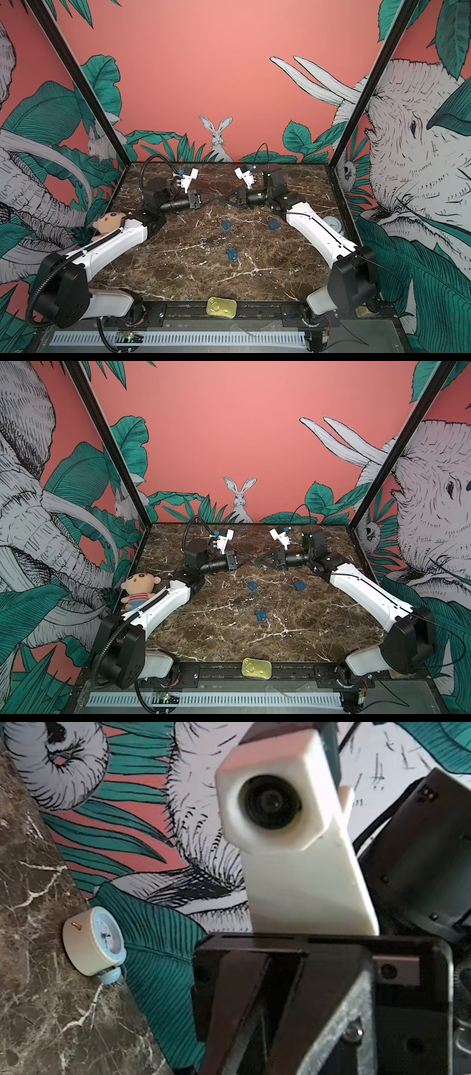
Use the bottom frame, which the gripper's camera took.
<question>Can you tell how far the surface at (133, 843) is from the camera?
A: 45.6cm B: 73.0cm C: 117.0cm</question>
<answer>B: 73.0cm</answer>
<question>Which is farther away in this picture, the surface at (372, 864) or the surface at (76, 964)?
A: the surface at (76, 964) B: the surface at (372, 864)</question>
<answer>A: the surface at (76, 964)</answer>
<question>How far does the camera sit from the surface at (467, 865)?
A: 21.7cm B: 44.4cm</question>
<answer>A: 21.7cm</answer>
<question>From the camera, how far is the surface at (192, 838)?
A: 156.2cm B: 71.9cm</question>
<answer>B: 71.9cm</answer>
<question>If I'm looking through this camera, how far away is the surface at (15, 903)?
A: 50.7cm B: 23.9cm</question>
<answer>A: 50.7cm</answer>
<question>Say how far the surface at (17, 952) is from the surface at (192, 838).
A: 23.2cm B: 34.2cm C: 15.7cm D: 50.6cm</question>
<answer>B: 34.2cm</answer>
